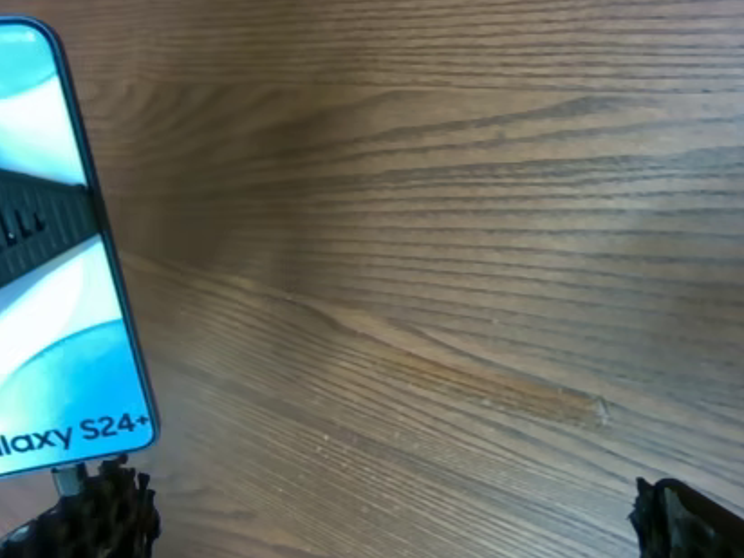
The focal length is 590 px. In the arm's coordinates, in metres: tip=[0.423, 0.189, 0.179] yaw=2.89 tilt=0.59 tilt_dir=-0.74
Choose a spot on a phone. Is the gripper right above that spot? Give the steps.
Phone: pixel (24, 369)
Spot straight below the gripper: (631, 312)
Gap right in the image ~ -0.179 m
Gap up in the image ~ -0.012 m
Image right, in the arm's axes = (cos(yaw), sin(yaw)) = (cos(2.89), sin(2.89)) = (-0.969, 0.249)
Image up, in the arm's axes = (-sin(yaw), cos(yaw)) = (-0.249, -0.969)
Move = gap right * image right + gap up * image up = -0.179 * (-0.969, 0.249) + (-0.012) * (-0.249, -0.969) = (0.176, -0.033) m
Target = tip + move = (0.423, 0.189) + (0.176, -0.033) = (0.599, 0.156) m
Length of the move = sqrt(0.176**2 + (-0.033)**2) = 0.179 m
Lined up (within 0.02 m)? 0.179 >= 0.02, so no
